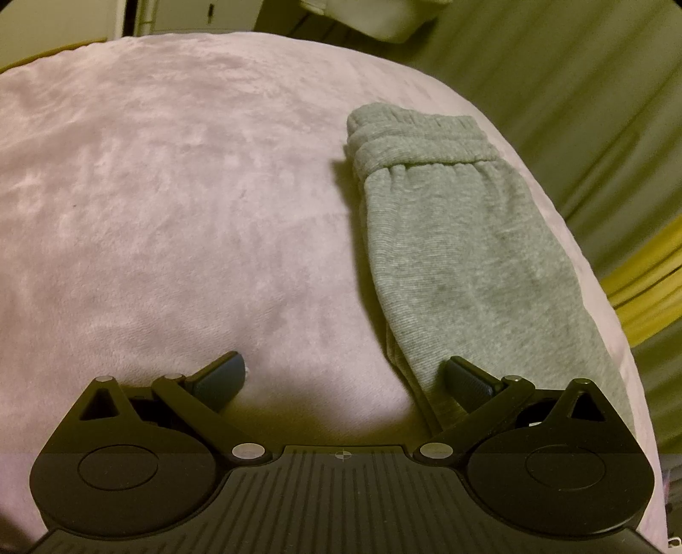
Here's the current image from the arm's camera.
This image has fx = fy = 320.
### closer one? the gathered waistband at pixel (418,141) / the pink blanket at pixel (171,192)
the pink blanket

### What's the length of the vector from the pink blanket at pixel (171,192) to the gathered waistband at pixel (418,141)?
around 6.6 inches

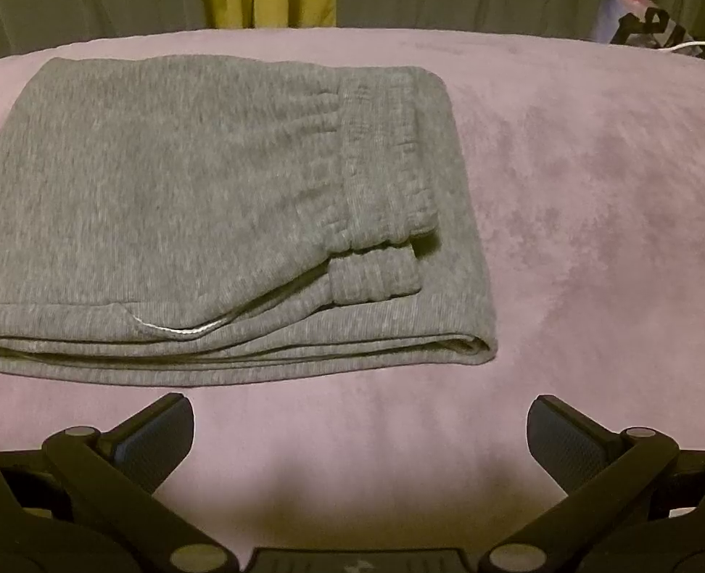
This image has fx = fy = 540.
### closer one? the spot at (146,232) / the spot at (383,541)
the spot at (383,541)

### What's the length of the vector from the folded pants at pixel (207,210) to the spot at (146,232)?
around 1.6 inches

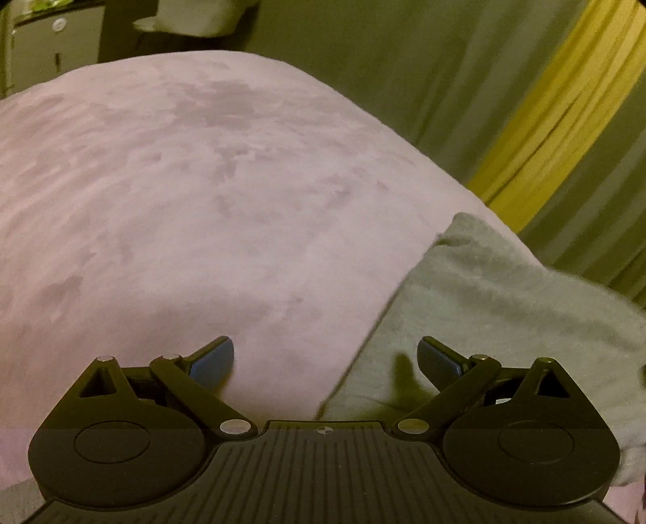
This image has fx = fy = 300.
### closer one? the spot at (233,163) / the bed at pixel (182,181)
the bed at pixel (182,181)

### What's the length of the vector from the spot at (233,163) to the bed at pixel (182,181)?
around 2.4 inches

